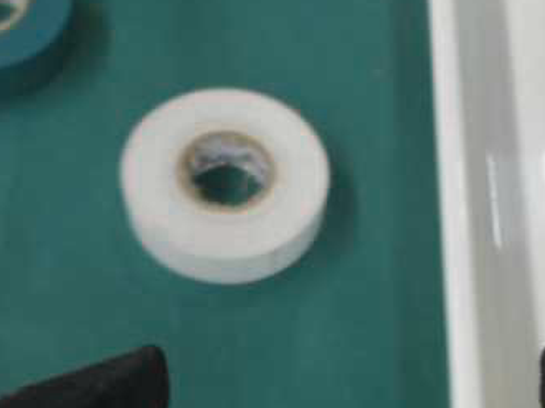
Edge to edge, the white roll spans 7.4cm.
The z-distance from the camera to the white roll is 38.1cm.
